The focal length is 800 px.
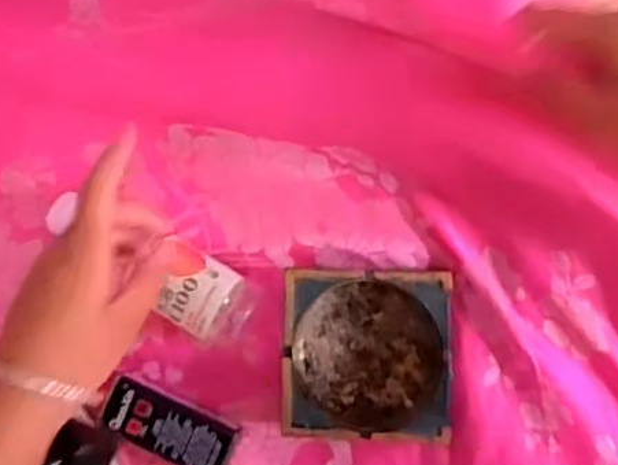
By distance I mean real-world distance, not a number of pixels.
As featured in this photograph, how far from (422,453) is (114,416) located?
0.880ft

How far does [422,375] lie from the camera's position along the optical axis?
0.689 metres

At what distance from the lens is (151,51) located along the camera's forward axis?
28.03 inches

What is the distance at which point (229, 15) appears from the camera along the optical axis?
27.27 inches

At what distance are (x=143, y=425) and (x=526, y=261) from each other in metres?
0.356

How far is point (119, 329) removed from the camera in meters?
0.406

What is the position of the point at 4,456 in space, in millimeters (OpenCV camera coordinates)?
(-139, 101, 370)

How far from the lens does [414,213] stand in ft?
2.287

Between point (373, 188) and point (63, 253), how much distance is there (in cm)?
35.5

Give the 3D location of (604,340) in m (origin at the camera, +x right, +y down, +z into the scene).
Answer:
(0.240, 0.087, 0.659)

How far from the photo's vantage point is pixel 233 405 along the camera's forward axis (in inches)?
28.22

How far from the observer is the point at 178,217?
0.721m

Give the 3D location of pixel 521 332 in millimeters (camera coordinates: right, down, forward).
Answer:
(176, 82, 673)

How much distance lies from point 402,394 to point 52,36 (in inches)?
17.54

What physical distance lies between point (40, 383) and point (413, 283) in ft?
1.130

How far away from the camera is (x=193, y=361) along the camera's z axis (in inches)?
28.13

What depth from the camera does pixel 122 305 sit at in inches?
16.18

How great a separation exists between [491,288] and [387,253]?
93 mm
